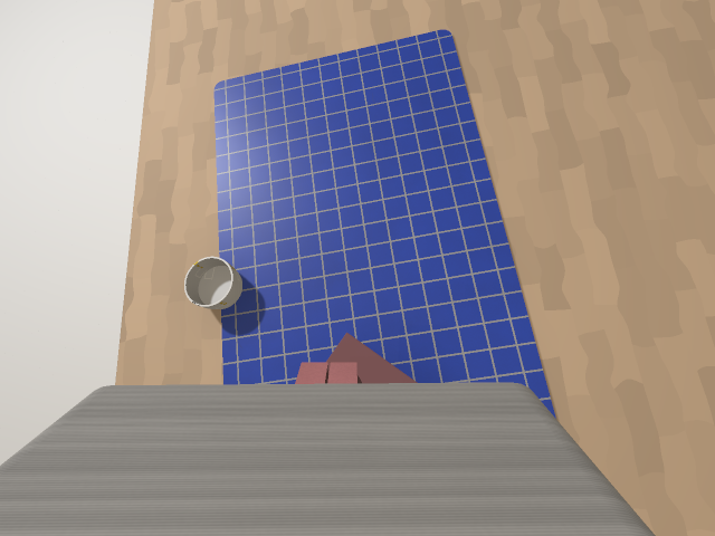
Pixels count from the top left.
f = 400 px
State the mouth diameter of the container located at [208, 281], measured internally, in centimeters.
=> 3.6
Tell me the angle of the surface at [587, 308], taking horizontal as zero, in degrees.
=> 0
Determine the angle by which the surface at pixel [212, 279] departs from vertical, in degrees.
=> 90
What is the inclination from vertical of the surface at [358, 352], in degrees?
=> 90
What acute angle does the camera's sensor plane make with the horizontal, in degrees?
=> 19
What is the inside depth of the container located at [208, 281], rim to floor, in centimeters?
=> 1.6
